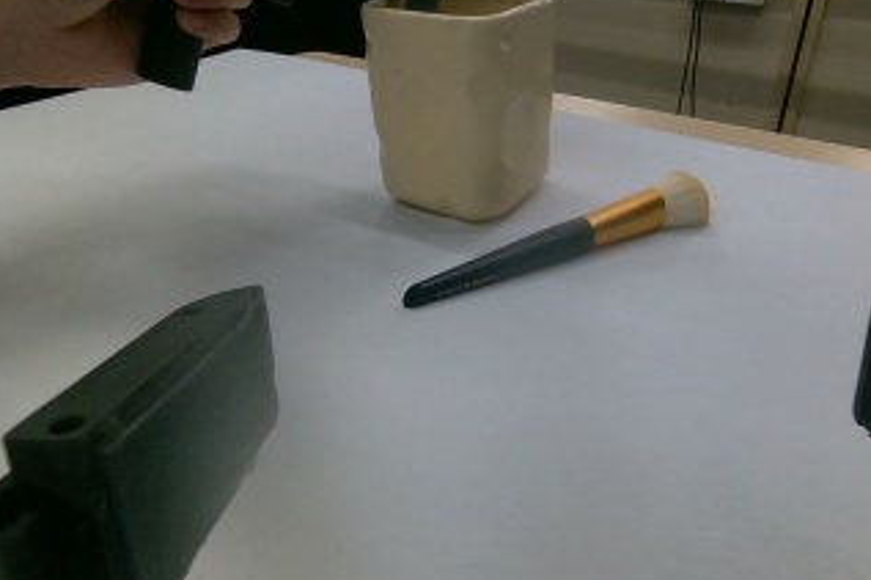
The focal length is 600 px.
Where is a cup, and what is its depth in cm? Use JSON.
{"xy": [457, 59], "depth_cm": 27.6}
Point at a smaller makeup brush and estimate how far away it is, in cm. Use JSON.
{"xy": [671, 204], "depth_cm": 31.5}
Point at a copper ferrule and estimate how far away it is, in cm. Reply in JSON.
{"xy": [630, 218], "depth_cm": 30.7}
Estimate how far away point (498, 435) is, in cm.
20.9
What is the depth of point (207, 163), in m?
0.41
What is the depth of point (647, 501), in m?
0.19
